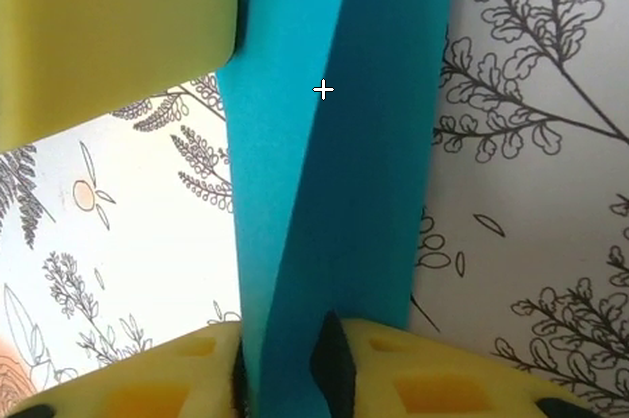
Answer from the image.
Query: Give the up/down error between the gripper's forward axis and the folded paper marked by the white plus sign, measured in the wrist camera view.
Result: up: 4.6 centimetres
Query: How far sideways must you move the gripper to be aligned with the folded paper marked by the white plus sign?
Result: right: 0.4 centimetres
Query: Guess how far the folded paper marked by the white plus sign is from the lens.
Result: about 7.8 centimetres
